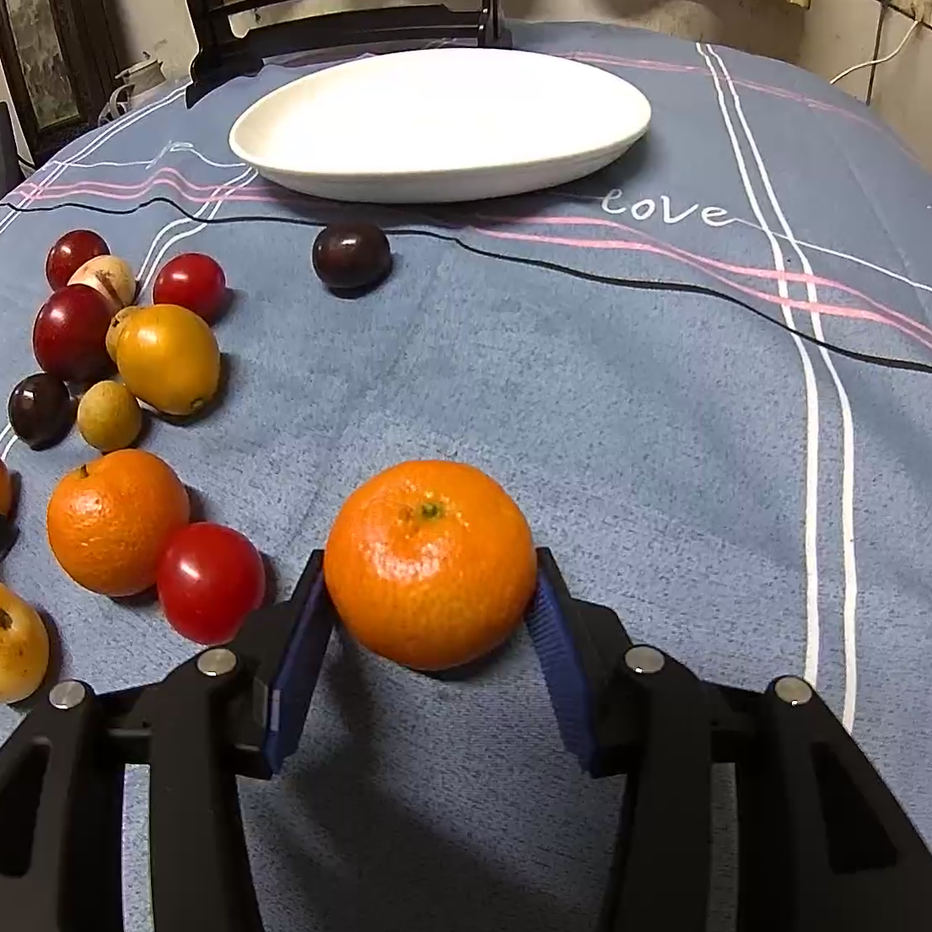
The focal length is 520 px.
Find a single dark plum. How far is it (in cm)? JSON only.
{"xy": [352, 258], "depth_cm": 19.1}
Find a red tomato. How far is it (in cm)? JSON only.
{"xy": [209, 580], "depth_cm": 11.0}
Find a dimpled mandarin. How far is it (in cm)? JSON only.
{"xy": [428, 562], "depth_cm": 9.4}
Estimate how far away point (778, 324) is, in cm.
15.7
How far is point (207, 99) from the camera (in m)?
0.456
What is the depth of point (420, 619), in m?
0.092
